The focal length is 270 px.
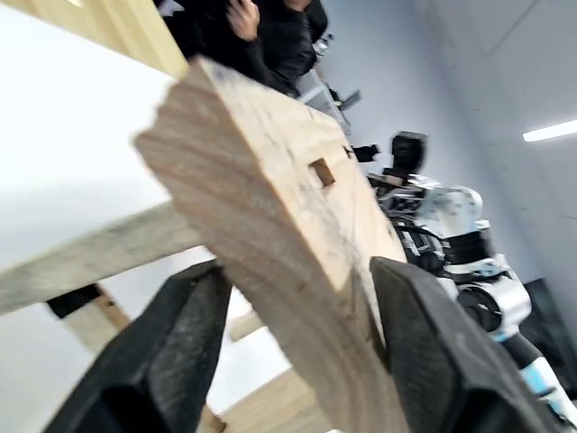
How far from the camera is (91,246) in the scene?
8.8 cm

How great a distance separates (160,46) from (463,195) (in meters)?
0.589

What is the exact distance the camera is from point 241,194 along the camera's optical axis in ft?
0.229

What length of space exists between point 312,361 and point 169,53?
0.661 meters

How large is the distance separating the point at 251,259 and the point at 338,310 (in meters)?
0.028

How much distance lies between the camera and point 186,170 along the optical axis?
0.072m

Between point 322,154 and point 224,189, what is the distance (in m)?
0.061

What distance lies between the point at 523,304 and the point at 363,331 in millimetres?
385

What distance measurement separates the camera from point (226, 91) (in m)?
0.067

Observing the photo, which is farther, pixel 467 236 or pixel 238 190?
pixel 467 236

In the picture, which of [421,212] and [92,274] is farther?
[421,212]

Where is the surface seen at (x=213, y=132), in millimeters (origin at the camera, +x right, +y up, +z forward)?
(-20, 26, 66)

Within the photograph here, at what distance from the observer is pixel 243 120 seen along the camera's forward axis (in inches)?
2.67

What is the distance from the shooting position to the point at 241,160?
0.220 ft

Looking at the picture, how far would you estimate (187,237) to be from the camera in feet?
0.293

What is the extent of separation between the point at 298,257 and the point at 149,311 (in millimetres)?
38

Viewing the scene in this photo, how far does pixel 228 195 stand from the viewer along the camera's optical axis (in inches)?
2.79

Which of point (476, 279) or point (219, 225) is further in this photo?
point (476, 279)

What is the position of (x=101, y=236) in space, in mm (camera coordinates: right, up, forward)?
(-62, 0, 87)

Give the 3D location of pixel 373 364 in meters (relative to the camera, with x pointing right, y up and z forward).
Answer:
(0.022, -0.036, 0.078)

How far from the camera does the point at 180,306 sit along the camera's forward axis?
0.065m
